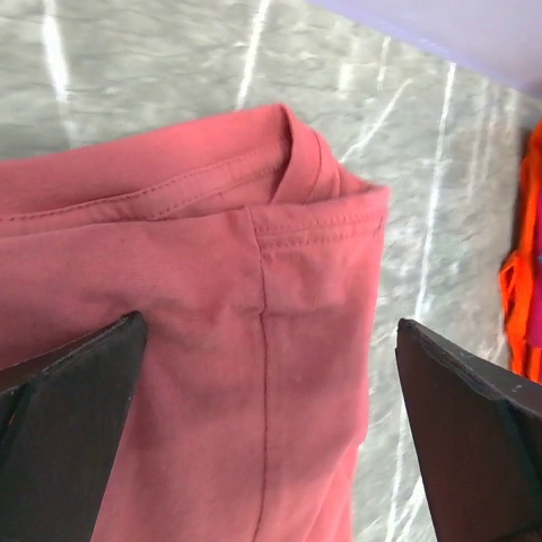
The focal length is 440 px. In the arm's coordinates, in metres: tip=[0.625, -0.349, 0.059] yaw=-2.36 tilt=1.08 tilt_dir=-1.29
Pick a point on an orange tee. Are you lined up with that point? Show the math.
Orange tee: at (516, 276)
Spot straight below the gripper: (231, 321)
Error right in the picture ≈ 0.257 m
Error up in the picture ≈ 0.019 m
Picture right, in the arm's axes = (cos(yaw), sin(yaw)) = (cos(-2.36), sin(-2.36)) = (-0.710, -0.704)
Picture up, in the arm's axes = (-sin(yaw), cos(yaw)) = (0.704, -0.710)
Move = error right × picture right + error up × picture up = 0.257 × (-0.710, -0.704) + 0.019 × (0.704, -0.710) = (-0.169, -0.194) m
Target = tip + move = (0.625, -0.349) + (-0.169, -0.194) = (0.456, -0.543) m
Length of the move = √((-0.169)² + (-0.194)²) = 0.257 m
Lined up (within 0.02 m)? 0.257 ≥ 0.02, so no
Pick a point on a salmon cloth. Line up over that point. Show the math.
Salmon cloth: at (225, 226)
Spot straight below the gripper: (231, 321)
Error right in the picture ≈ -0.004 m
Error up in the picture ≈ 0.035 m
Picture right, in the arm's axes = (cos(yaw), sin(yaw)) = (cos(-2.36), sin(-2.36)) = (-0.710, -0.704)
Picture up, in the arm's axes = (-sin(yaw), cos(yaw)) = (0.704, -0.710)
Move = error right × picture right + error up × picture up = -0.004 × (-0.710, -0.704) + 0.035 × (0.704, -0.710) = (0.027, -0.022) m
Target = tip + move = (0.625, -0.349) + (0.027, -0.022) = (0.652, -0.371) m
Length of the move = √(0.027² + (-0.022)²) = 0.035 m
Lined up before the move (within 0.02 m)? 0.035 ≥ 0.02, so no
